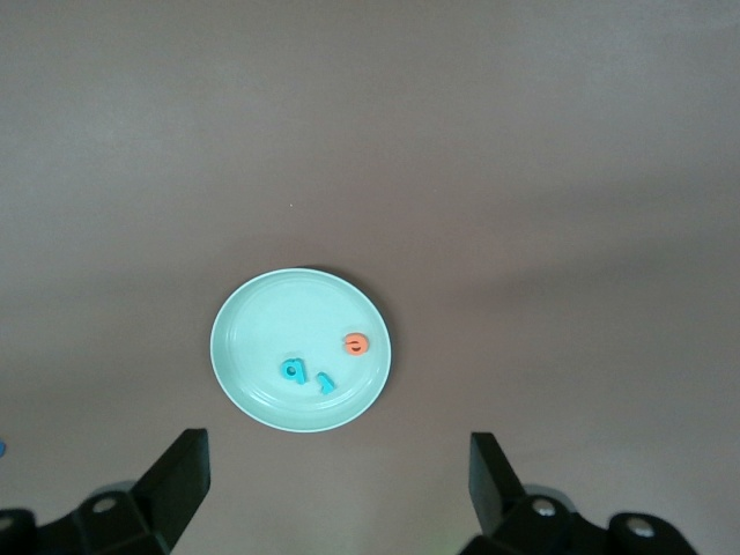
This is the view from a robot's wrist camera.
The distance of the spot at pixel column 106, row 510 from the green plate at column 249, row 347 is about 41 cm.
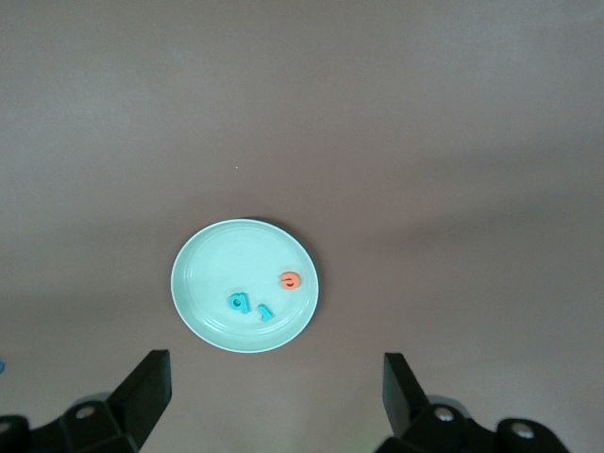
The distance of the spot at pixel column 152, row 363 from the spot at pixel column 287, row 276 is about 37 cm.
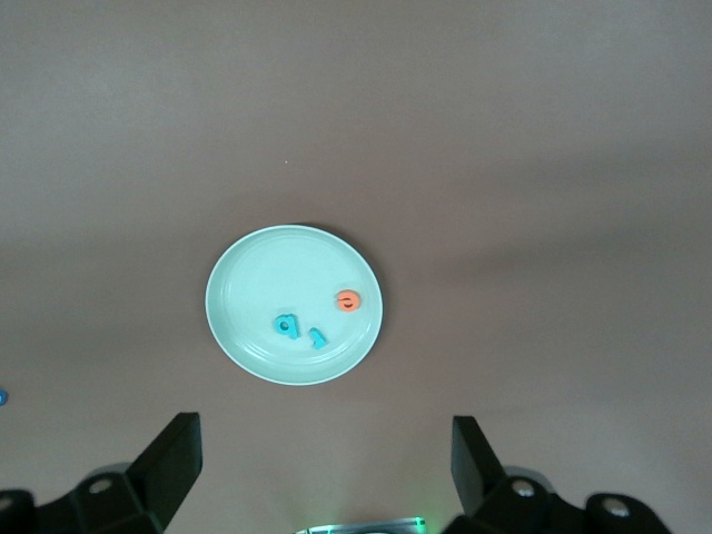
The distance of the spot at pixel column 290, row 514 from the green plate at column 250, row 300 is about 35 cm.
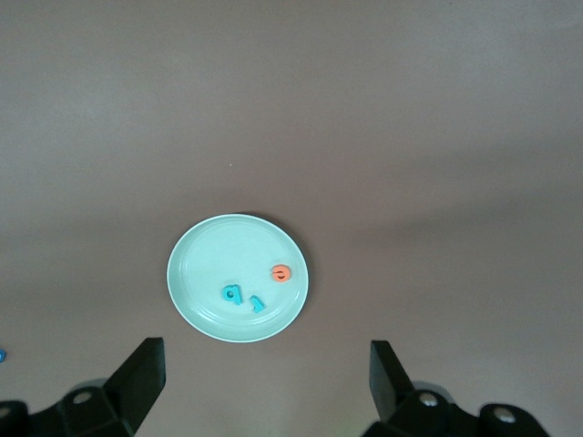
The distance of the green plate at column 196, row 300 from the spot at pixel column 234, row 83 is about 31 cm.
